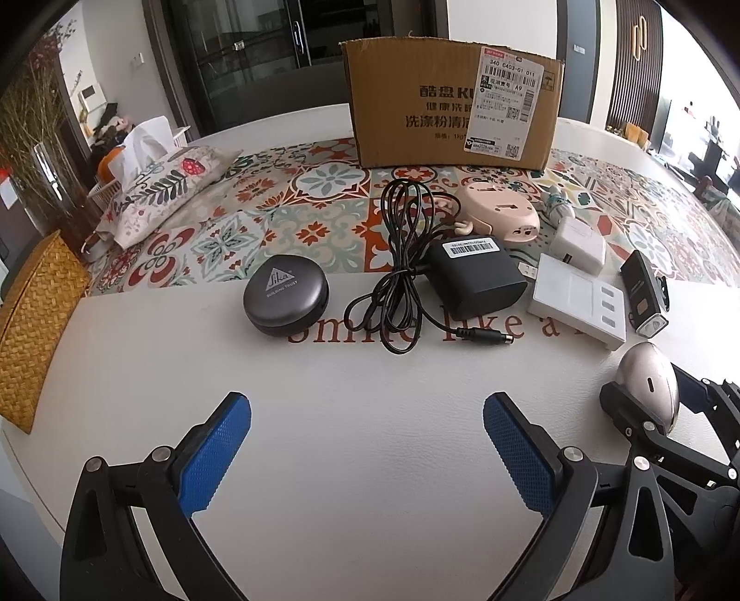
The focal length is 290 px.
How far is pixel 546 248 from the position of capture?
7.76 inches

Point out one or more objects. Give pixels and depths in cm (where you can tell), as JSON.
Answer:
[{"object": "floral tissue pouch", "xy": [157, 194], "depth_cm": 26.7}, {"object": "patterned runner", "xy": [278, 222], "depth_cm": 25.1}, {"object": "round dark case", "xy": [286, 295], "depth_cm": 15.9}, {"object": "black power adapter", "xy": [477, 282], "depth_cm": 14.6}, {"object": "woven yellow panel", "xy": [33, 323]}, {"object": "open cardboard box", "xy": [453, 101], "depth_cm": 21.5}]

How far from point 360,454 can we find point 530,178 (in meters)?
0.331

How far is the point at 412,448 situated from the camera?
128 millimetres

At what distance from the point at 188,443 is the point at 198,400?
9.8 centimetres

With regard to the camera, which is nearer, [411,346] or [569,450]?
[569,450]

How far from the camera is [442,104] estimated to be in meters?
0.219

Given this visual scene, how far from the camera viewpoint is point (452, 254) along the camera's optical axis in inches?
6.10

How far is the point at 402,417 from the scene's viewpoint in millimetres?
138

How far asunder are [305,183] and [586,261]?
0.283 meters

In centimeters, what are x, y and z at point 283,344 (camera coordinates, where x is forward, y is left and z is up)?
(17.1, 5.1, -1.9)

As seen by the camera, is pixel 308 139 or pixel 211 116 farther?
pixel 211 116

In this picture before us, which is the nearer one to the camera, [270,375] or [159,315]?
[270,375]

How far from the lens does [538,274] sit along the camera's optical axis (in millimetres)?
161

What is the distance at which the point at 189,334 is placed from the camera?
0.603ft

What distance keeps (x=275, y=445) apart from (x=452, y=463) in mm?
91

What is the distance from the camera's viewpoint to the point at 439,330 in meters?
0.165

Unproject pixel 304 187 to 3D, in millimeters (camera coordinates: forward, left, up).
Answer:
(286, 69, 140)
